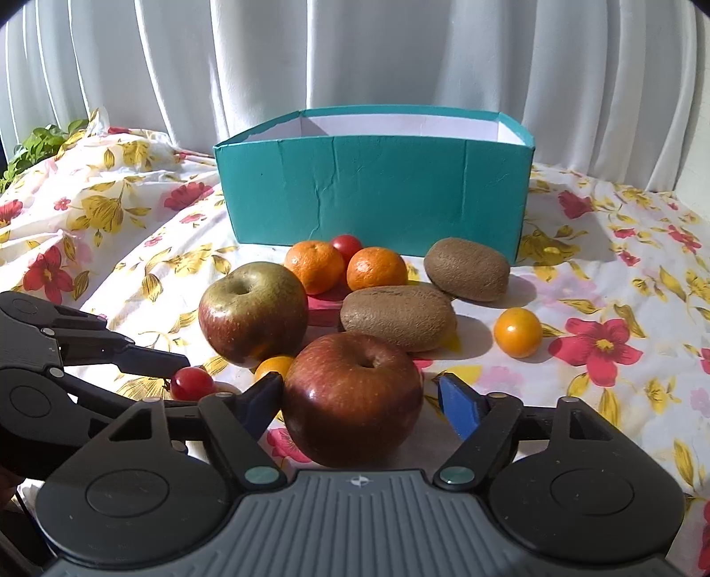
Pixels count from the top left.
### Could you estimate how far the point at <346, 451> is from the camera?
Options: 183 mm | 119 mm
119 mm

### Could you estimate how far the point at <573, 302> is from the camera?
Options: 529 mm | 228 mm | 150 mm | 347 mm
228 mm

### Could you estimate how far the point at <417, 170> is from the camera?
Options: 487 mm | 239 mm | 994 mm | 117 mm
239 mm

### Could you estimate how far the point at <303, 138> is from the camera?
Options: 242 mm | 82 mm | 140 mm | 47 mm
242 mm

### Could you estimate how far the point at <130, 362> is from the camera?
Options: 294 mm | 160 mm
160 mm

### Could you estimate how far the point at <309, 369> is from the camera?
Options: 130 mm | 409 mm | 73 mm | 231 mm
130 mm

